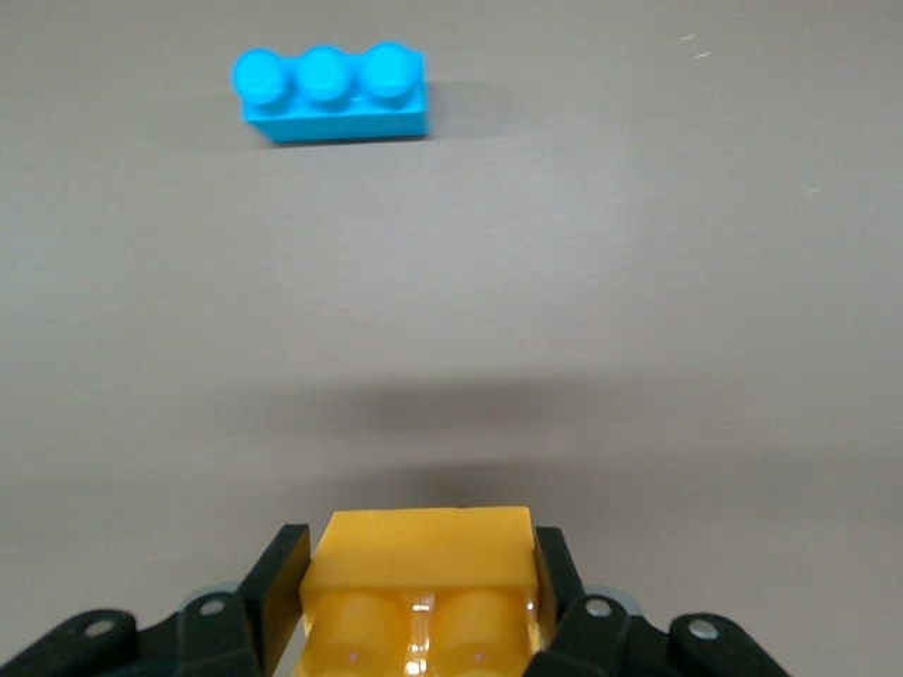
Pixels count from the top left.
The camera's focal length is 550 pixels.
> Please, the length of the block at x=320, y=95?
0.092 meters
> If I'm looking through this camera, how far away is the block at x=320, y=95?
0.269 meters
